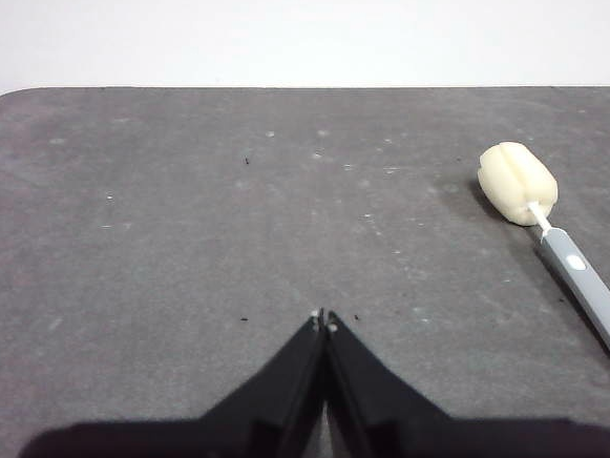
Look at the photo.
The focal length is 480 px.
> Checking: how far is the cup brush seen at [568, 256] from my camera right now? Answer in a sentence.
Looking through the camera, the cup brush seen at [568, 256] is about 33.4 centimeters away.
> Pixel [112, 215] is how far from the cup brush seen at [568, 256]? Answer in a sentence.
From the cup brush seen at [568, 256] to pixel [112, 215] it is 36.3 centimeters.
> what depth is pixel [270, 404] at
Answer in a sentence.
Measured from the camera, pixel [270, 404] is 8.3 centimeters away.
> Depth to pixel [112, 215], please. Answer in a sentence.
The distance from the camera to pixel [112, 215] is 41.7 centimeters.
